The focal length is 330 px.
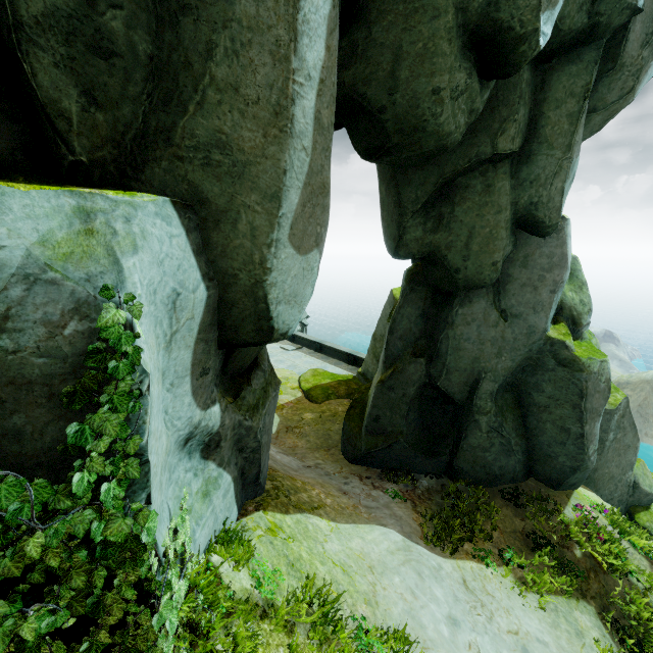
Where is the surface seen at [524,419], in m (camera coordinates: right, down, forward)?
(5.89, 2.77, 9.70)

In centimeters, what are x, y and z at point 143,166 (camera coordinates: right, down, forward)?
(-184, -161, 328)

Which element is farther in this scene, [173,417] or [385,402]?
[385,402]

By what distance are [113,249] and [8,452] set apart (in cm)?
159

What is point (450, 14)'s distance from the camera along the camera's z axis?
4812 millimetres

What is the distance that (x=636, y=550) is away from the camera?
8.53 metres

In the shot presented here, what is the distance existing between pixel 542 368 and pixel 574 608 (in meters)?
5.54

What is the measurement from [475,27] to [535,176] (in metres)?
3.82

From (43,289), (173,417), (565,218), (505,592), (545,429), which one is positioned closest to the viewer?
(43,289)

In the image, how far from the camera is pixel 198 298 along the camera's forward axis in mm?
3418

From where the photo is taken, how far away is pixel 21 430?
227 centimetres

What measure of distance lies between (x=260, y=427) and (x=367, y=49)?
257 inches

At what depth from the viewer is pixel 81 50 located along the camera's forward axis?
266cm

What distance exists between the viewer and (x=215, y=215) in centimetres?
347

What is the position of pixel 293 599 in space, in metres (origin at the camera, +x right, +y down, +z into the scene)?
(-0.49, 4.07, 4.86)

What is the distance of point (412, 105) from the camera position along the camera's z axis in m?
5.39

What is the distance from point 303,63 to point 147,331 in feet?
9.83

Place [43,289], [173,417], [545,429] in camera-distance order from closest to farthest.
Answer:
[43,289] → [173,417] → [545,429]

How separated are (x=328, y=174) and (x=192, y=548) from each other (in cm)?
485

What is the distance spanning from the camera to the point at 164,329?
10.2 feet

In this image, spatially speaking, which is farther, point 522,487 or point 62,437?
point 522,487

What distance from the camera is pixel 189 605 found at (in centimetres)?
362

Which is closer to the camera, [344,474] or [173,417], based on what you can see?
[173,417]
